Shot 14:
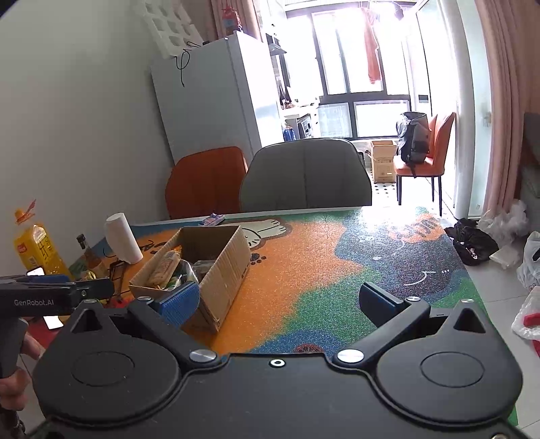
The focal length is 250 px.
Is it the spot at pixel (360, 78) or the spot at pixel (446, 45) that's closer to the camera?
The spot at pixel (446, 45)
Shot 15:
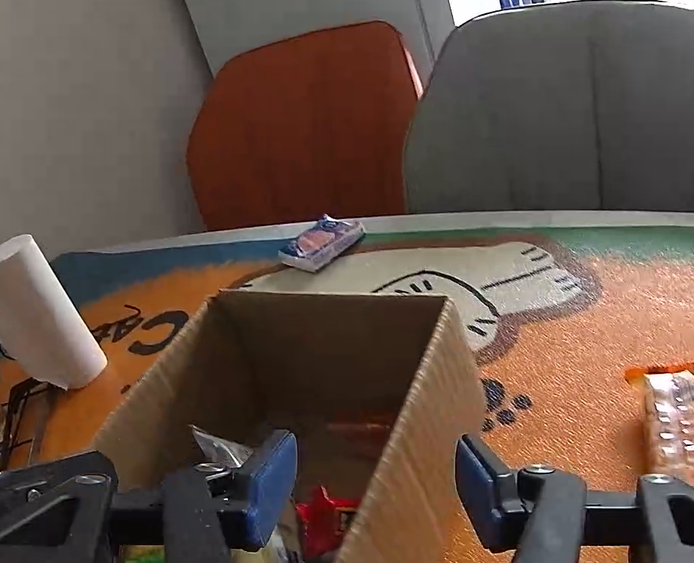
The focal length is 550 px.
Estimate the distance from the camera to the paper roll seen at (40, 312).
0.42 m
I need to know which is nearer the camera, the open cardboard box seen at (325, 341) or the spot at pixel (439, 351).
The spot at pixel (439, 351)
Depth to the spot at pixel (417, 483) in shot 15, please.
0.20 m
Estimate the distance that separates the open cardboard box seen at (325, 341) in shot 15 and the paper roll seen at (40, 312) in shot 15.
0.28 m
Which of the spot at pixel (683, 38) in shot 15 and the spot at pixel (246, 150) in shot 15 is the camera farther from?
The spot at pixel (246, 150) in shot 15
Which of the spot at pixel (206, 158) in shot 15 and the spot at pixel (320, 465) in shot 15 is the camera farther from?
The spot at pixel (206, 158) in shot 15
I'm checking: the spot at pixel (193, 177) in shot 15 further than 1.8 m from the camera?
Nope
